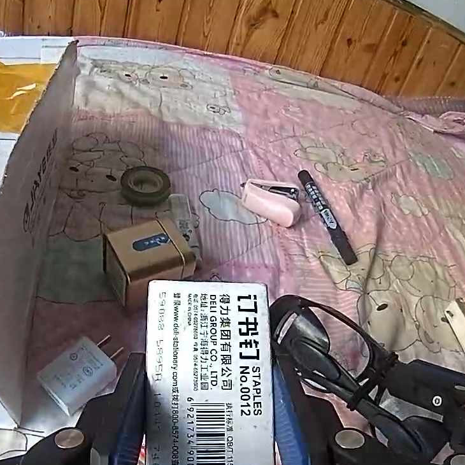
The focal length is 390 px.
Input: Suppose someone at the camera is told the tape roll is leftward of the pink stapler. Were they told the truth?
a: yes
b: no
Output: a
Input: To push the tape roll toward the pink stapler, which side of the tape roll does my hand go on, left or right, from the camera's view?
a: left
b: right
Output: a
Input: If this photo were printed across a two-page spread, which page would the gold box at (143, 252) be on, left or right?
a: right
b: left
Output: b
